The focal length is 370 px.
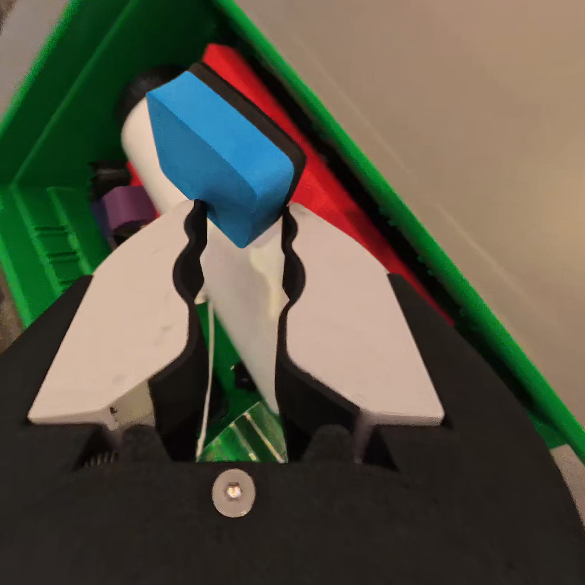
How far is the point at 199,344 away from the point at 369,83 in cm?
20.1

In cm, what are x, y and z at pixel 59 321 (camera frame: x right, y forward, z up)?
(-5.0, 7.6, -0.6)

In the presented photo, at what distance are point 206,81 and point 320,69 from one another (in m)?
0.15

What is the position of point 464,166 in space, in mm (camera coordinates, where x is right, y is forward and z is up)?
(89, 202, 69)

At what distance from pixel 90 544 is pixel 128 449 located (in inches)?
0.51

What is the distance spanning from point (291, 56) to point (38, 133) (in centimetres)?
18.0

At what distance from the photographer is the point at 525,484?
65 mm

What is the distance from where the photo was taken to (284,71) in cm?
12.7

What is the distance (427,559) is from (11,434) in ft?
0.20

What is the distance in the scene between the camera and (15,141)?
0.22 meters

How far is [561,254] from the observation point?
0.637 ft

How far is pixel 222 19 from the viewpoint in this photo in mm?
217

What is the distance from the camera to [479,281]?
0.688 feet

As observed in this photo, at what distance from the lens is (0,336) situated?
1.72 meters

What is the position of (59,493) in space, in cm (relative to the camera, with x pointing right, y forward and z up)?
(-3.1, 5.1, -2.6)

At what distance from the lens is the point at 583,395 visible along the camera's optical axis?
20.2cm

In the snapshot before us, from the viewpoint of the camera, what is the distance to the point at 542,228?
0.639 ft
